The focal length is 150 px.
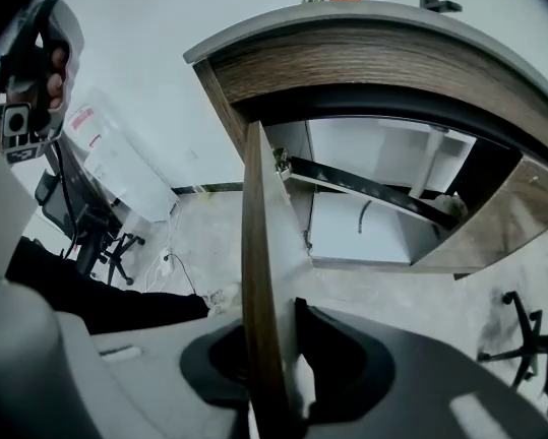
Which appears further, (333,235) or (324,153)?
(324,153)

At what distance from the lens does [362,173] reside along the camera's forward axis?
0.712 meters

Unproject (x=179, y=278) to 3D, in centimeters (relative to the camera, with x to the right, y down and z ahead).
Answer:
(-61.4, 36.7, 87.4)

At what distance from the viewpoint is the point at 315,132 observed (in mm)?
627

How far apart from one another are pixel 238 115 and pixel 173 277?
1.089 m

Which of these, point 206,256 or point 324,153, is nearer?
point 324,153

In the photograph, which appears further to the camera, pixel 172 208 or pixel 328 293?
pixel 172 208

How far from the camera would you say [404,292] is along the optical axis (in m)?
0.483

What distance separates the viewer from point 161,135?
83.8 centimetres

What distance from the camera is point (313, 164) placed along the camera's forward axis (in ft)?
1.058

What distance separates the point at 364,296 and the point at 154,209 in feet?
5.200

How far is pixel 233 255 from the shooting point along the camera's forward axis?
33.41 inches

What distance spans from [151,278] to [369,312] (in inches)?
54.69

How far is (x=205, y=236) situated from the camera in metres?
0.998

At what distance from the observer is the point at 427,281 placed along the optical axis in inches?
18.09

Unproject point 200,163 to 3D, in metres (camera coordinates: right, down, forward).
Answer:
(-0.501, -0.387, 0.992)

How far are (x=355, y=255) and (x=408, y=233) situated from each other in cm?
22.3

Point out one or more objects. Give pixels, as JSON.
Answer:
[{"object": "wood-grain cabinet door", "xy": [258, 276]}]
